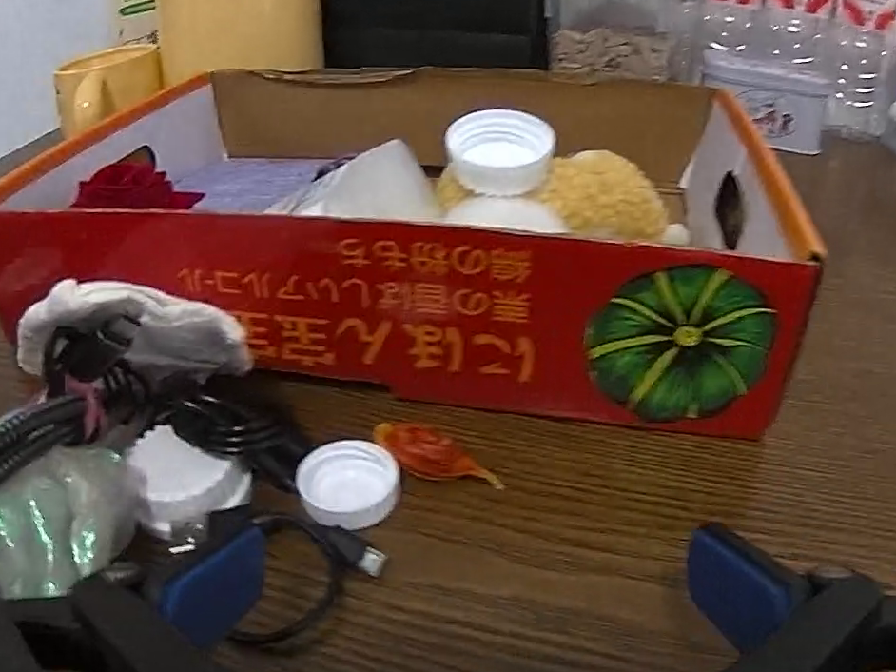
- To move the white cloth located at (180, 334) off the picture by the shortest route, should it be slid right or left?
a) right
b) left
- b
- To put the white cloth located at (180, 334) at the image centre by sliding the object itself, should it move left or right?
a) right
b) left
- a
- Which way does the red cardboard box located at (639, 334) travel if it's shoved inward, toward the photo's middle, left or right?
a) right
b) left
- b
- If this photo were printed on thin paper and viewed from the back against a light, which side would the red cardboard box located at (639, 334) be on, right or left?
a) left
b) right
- a
